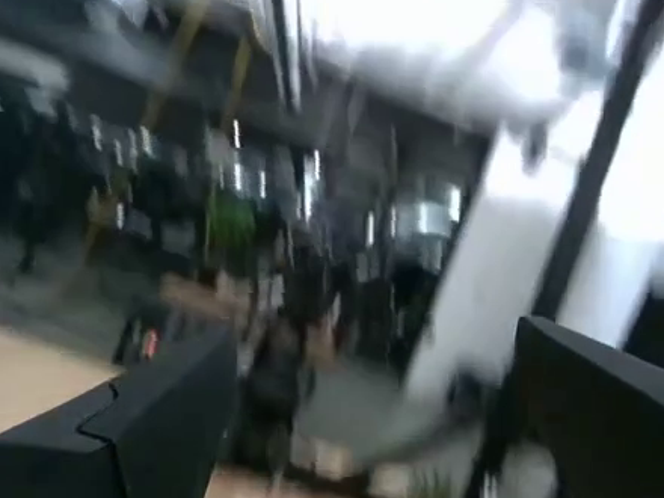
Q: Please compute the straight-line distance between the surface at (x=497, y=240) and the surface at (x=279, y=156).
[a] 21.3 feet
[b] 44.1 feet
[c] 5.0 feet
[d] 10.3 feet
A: c
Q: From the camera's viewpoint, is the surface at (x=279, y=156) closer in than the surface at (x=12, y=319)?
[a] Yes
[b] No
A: b
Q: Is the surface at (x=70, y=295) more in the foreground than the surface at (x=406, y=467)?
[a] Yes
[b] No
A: b
